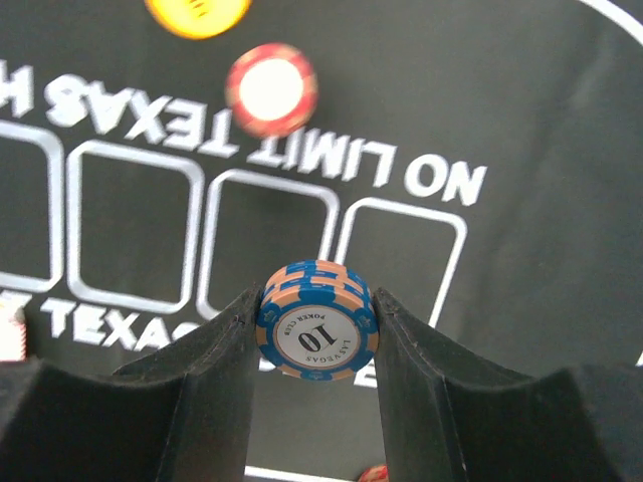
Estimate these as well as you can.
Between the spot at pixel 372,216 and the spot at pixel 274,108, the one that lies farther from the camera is the spot at pixel 372,216.
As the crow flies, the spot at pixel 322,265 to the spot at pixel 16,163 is 0.196 meters.
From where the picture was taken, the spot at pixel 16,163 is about 0.216 meters away.
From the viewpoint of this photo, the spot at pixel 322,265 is 0.132 meters away.
